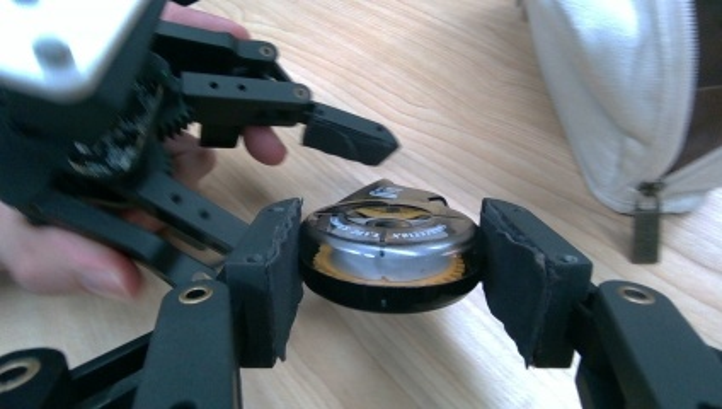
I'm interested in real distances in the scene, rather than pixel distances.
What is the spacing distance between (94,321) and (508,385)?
0.604 ft

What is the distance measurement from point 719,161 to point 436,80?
15.1cm

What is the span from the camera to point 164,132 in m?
0.134

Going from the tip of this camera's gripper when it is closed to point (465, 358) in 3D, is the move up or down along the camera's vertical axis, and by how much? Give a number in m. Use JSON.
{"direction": "down", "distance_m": 0.051}

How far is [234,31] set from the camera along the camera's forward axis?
16.4cm

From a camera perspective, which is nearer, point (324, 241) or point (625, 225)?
point (324, 241)

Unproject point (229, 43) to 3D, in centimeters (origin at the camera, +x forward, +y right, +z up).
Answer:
(14.5, -5.1, 6.3)

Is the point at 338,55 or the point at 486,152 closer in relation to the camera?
the point at 486,152

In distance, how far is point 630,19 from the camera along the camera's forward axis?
0.335 feet

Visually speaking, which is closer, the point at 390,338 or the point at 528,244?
the point at 528,244

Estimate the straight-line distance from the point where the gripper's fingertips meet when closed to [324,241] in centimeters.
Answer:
2.9

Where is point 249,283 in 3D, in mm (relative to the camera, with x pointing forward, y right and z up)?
(69, -20, -15)

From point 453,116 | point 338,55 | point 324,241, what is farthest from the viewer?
point 338,55

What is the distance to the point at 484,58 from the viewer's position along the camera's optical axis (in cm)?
24.6

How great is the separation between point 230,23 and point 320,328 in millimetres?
139

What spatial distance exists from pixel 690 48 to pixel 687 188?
6.5 cm

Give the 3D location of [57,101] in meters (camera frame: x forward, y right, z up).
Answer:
(0.089, -0.073, 0.025)

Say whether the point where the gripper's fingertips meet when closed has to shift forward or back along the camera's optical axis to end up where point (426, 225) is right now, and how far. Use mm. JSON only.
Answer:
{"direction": "back", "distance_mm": 20}

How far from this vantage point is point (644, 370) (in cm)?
5.0

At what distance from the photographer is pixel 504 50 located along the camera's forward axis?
0.248m

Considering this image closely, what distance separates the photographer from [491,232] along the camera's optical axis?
90mm

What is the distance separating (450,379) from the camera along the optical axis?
0.134 m

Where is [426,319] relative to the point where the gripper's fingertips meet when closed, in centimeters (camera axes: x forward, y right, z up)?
(3.6, 1.8, -4.0)

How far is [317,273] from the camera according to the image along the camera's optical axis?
0.087 meters

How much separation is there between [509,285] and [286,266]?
0.164 feet

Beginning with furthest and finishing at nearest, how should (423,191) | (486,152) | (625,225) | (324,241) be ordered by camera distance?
(486,152)
(625,225)
(423,191)
(324,241)

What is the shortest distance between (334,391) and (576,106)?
157mm
